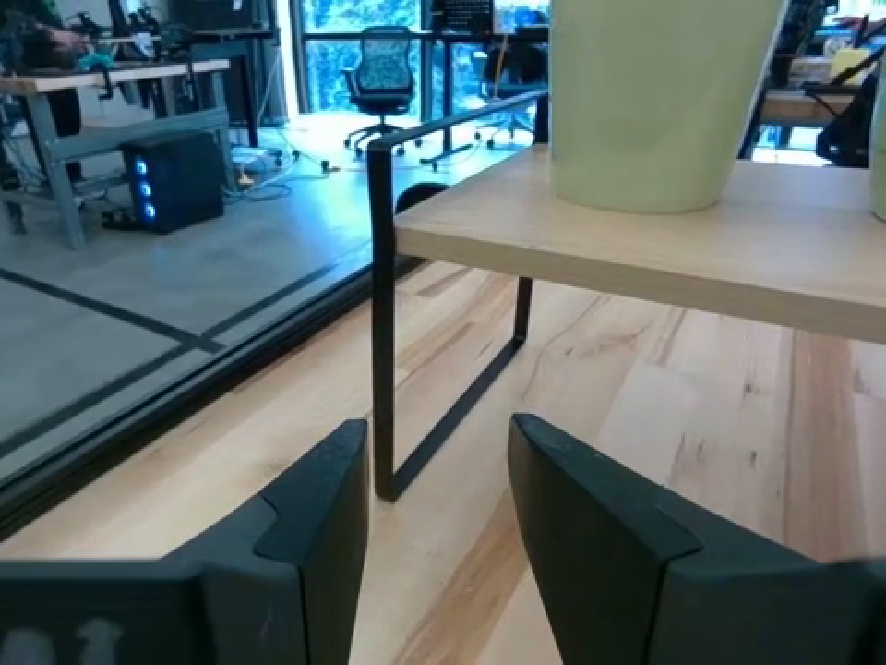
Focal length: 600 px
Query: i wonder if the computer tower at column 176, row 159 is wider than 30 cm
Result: yes
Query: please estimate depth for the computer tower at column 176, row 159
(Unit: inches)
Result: 124.7
